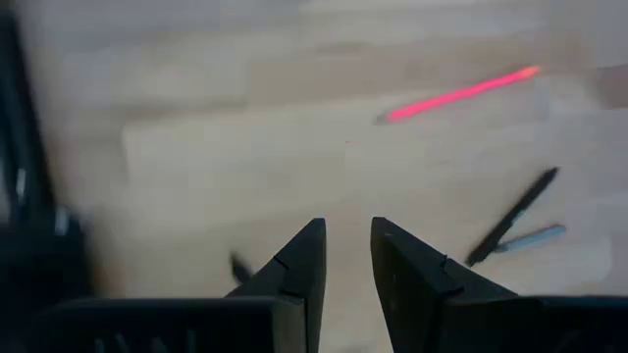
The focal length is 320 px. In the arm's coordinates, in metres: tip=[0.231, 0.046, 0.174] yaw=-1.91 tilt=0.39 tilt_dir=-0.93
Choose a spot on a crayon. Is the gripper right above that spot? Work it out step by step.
Crayon: at (461, 93)
Where the gripper would land: (283, 195)
Offset right in the picture ≈ 0.179 m
Offset up in the picture ≈ 0.099 m
Picture right, in the arm's axes = (cos(yaw), sin(yaw)) = (cos(-1.91), sin(-1.91)) = (-0.333, -0.943)
Picture up, in the arm's axes = (-sin(yaw), cos(yaw)) = (0.943, -0.333)
Move = offset right × picture right + offset up × picture up = 0.179 × (-0.333, -0.943) + 0.099 × (0.943, -0.333) = (0.034, -0.202) m
Target = tip + move = (0.231, 0.046) + (0.034, -0.202) = (0.265, -0.156) m
Distance to move = √(0.034² + (-0.202)²) = 0.205 m
Lined up (within 0.02 m)? 0.205 ≥ 0.02, so no
